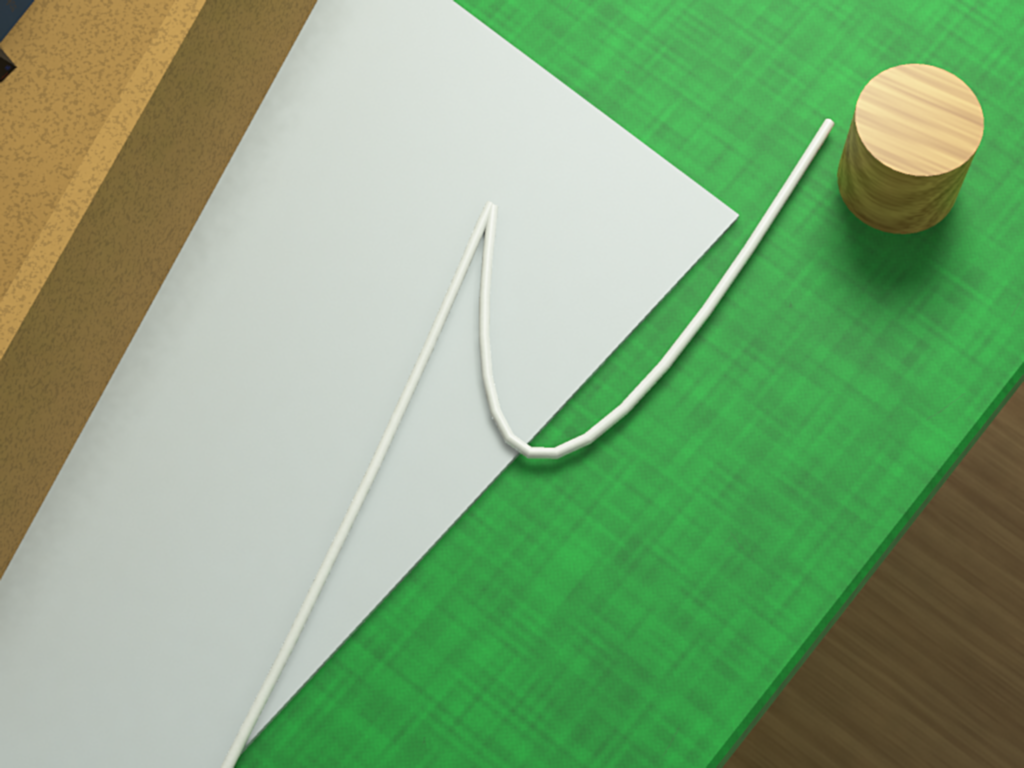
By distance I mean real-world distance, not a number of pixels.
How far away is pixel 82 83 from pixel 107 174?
0.338 ft

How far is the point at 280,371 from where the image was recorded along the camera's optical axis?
22.98 inches

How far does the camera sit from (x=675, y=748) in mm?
545

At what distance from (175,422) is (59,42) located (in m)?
0.130

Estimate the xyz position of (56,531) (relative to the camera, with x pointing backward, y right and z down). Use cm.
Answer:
(-56.6, -12.5, 4.1)

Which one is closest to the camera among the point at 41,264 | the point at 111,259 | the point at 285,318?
the point at 41,264

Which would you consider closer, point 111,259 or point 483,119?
point 111,259

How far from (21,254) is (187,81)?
8.2 cm

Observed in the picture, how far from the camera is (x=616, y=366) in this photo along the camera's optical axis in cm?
58.7

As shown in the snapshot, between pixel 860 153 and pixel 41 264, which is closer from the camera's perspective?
pixel 41 264

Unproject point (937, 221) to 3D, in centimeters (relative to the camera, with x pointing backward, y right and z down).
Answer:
(-60.3, 12.5, -4.8)

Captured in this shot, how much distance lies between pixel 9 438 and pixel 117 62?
0.472ft

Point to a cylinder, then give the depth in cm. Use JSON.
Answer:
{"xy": [909, 148], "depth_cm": 57.3}

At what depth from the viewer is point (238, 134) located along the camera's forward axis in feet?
1.995

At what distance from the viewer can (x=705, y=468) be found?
57.5cm

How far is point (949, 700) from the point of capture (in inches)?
48.76

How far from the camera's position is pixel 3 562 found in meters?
0.557

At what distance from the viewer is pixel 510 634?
55.7cm
